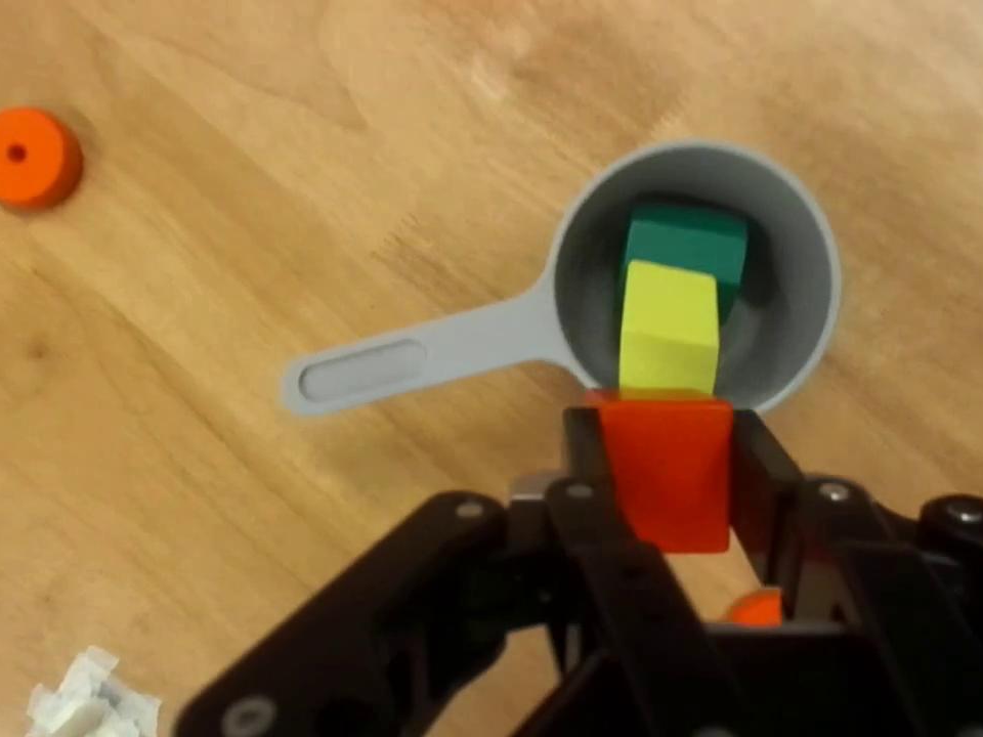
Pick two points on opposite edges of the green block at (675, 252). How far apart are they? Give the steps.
Actual size ≈ 3.8 cm
Opposite edges: (625, 241), (744, 267)
Size in pixels = √((744 - 625)² + (267 - 241)²) = 122 px
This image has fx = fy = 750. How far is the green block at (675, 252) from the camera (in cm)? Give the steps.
Distance = focal length · actual size / size in pixels = 750 · 3.8 / 122 = 23.4 cm
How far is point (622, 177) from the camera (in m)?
0.234
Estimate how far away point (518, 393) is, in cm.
28.1
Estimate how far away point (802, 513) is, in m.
0.123
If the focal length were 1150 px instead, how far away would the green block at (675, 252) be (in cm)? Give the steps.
Distance = focal length · actual size / size in pixels = 1150 · 3.8 / 122 = 35.8 cm
